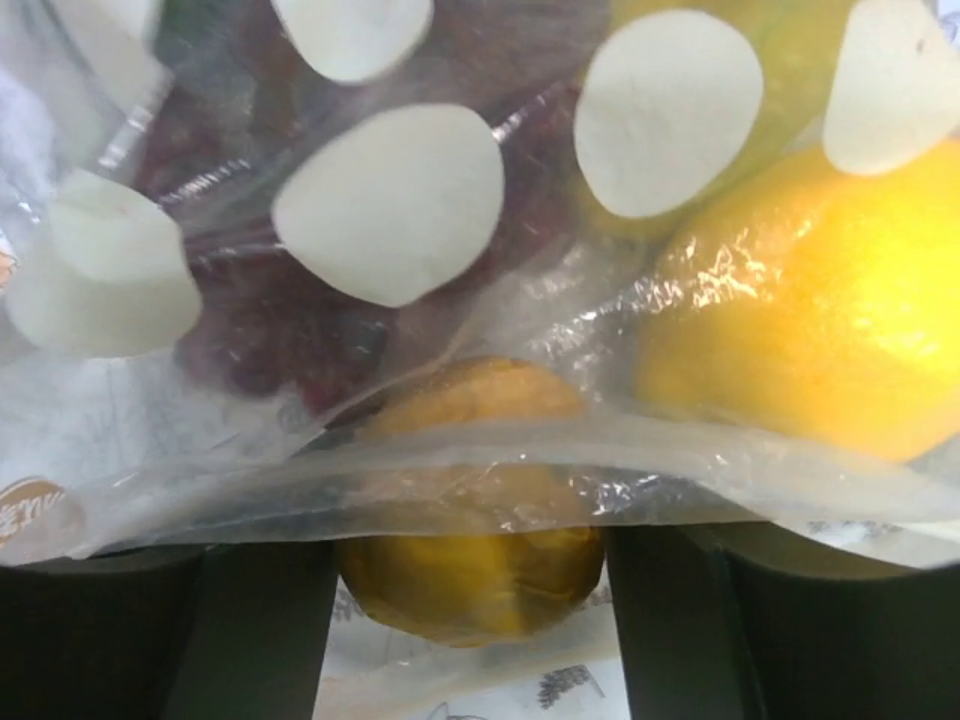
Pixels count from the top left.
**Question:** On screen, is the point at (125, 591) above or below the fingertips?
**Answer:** below

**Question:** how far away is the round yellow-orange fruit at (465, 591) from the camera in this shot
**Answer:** ~10.5 cm

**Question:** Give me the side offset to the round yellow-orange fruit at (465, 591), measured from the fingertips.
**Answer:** 0.1 cm left

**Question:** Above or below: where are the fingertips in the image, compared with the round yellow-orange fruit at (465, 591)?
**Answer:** above

